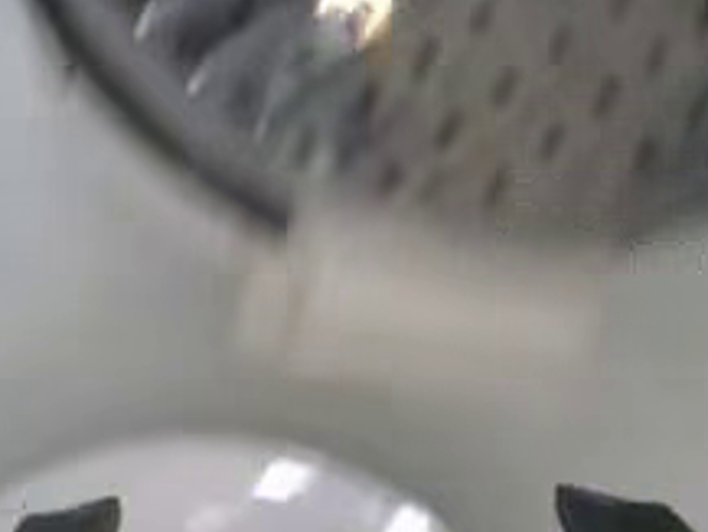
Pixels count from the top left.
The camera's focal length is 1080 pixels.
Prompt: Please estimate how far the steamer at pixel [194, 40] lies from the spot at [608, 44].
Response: 13.9 cm

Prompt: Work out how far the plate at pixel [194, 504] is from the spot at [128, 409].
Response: 4.8 cm

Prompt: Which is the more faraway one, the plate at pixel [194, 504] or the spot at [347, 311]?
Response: the plate at pixel [194, 504]

